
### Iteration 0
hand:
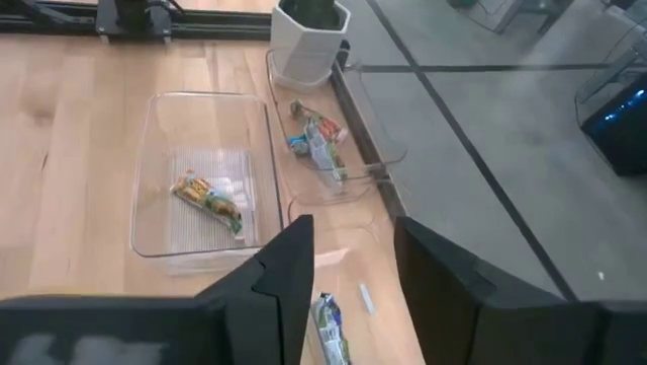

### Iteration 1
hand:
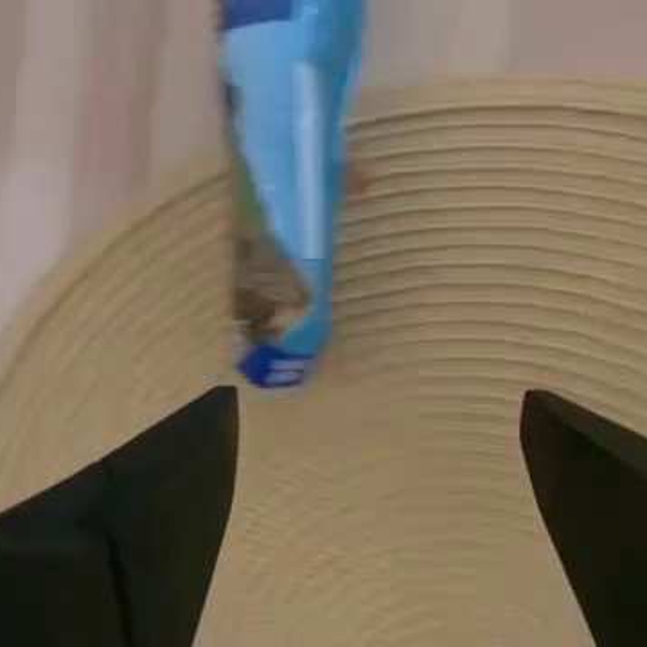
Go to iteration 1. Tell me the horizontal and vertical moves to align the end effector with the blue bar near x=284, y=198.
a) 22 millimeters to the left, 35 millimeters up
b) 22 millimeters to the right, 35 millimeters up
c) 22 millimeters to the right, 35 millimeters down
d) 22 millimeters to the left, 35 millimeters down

a


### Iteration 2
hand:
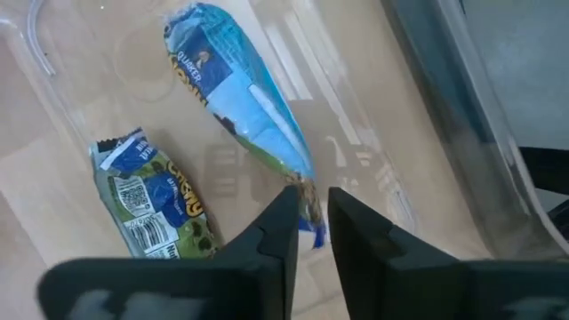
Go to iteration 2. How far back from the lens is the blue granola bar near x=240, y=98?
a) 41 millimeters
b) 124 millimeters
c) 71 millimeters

b

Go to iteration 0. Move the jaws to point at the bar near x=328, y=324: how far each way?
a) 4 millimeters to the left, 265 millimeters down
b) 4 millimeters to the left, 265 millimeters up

a

